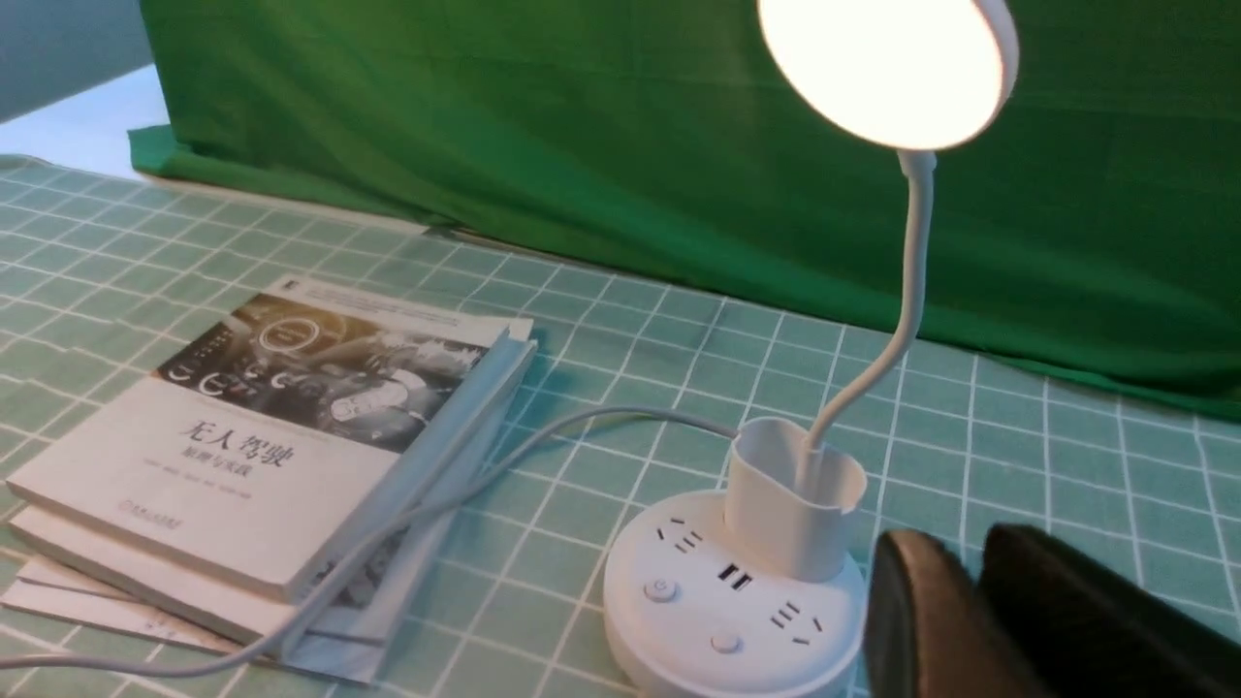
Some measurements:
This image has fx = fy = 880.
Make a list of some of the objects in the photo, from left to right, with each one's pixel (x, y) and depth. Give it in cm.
book: [45, 587]; 46.7 cm
book: [245, 459]; 50.2 cm
book: [441, 459]; 52.2 cm
white desk lamp: [751, 587]; 44.2 cm
green curtain: [1090, 236]; 58.3 cm

